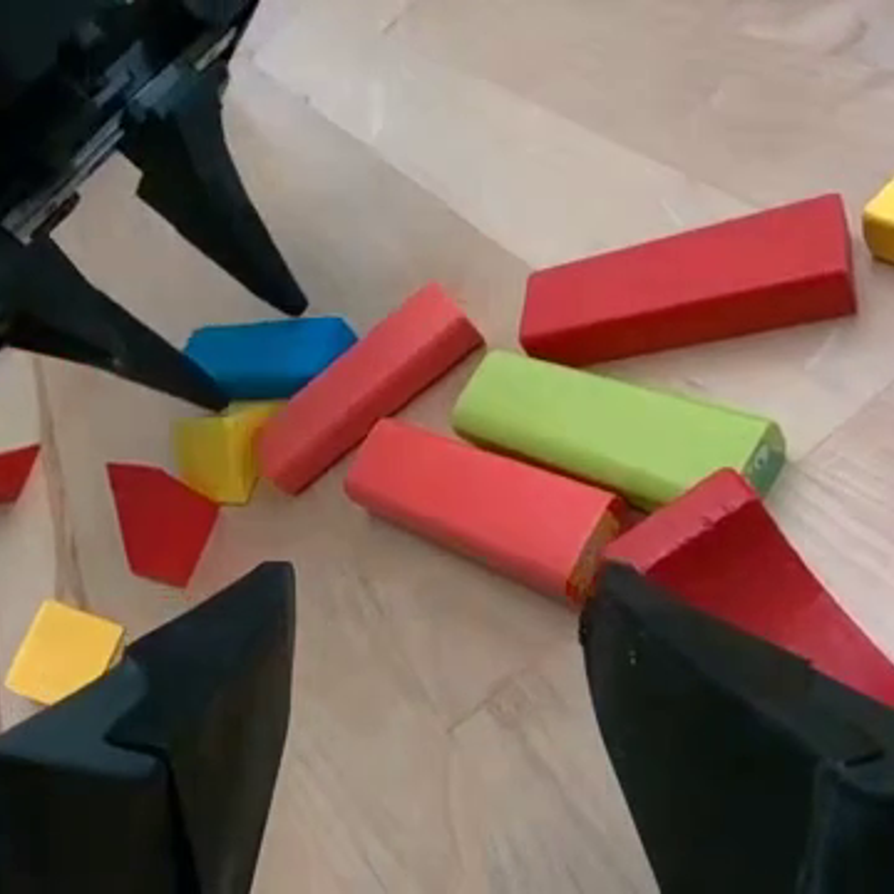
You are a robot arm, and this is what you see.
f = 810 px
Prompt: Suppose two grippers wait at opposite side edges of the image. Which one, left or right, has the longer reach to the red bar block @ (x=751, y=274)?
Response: left

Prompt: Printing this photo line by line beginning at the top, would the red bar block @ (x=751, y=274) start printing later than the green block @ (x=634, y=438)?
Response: no

